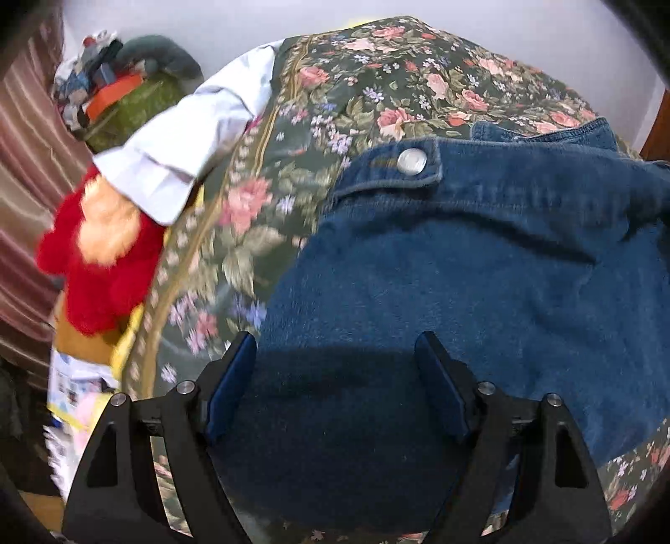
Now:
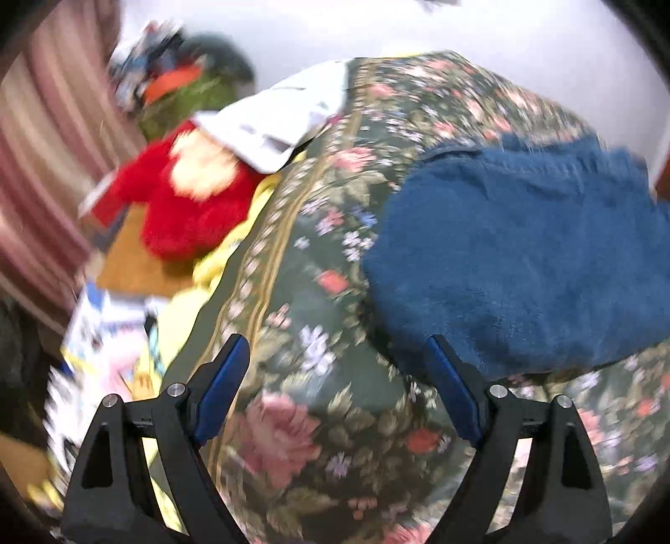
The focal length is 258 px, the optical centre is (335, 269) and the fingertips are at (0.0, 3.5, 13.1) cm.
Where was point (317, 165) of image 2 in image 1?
[201, 222]
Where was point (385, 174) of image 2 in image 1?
[280, 229]
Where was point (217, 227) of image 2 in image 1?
[129, 297]
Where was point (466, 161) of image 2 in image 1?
[394, 205]
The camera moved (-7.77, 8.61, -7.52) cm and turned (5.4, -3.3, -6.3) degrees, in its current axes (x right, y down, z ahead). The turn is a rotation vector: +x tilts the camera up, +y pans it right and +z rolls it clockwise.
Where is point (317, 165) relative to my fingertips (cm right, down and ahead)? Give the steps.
In image 1: (201, 222)
Lens distortion: too large to triangulate
Depth ≈ 28.3 cm
Right of the camera ≈ -2.1 cm
Down from the camera ≈ -12.1 cm
From the fingertips = (right, down, depth) − fingertips = (-2.1, -12.1, 28.3) − (0.0, 3.5, 13.1) = (-2.1, -15.6, 15.2) cm
Between the fingers? no
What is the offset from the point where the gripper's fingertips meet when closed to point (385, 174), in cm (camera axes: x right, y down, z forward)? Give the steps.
In image 1: (280, 229)
Lens distortion: small
Without the rotation = (280, 229) rotated by (-5.4, 3.3, 6.3) degrees = (299, 249)
Disparity in x = 299 − 385 = -86 px
Pixels from centre = 299 − 335 = -36 px
Depth = (focal length × move right − pixels from centre × move ahead) / disparity = (258 × (-7.77) − (-36) × (-7.52)) / (-86) = (-2004.66 − 270.72) / (-86) = -2275.38 / (-86) = 26.5 cm
Right of the camera ≈ 5.4 cm
Down from the camera ≈ -10.3 cm
From the fingertips = (right, down, depth) − fingertips = (5.4, -10.3, 26.5) − (0.0, 3.5, 13.1) = (5.4, -13.8, 13.4) cm
Between the fingers? no
